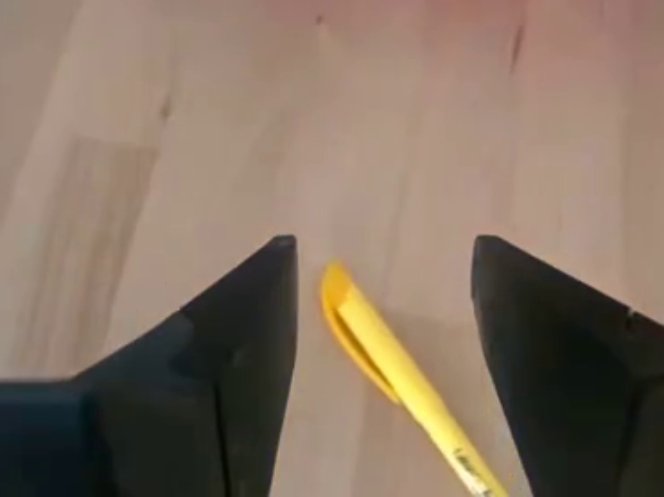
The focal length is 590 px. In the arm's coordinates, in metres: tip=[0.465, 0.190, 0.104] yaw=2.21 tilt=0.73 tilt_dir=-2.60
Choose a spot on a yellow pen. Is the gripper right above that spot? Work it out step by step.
Yellow pen: at (383, 354)
Going straight down, the gripper lands at: (339, 326)
Offset right in the image: about 0.014 m
Offset up in the image: about -0.009 m
Image right, in the arm's axes = (cos(yaw), sin(yaw)) = (cos(2.21), sin(2.21)) = (-0.597, 0.803)
Image up, in the arm's axes = (-sin(yaw), cos(yaw)) = (-0.803, -0.597)
Move = offset right * image right + offset up * image up = 0.014 * (-0.597, 0.803) + (-0.009) * (-0.803, -0.597) = (-0.001, 0.017) m
Goal = tip + move = (0.465, 0.190) + (-0.001, 0.017) = (0.464, 0.207) m
Length of the move = sqrt((-0.001)^2 + 0.017^2) = 0.017 m
Lined up (within 0.02 m)? 0.017 < 0.02, so yes
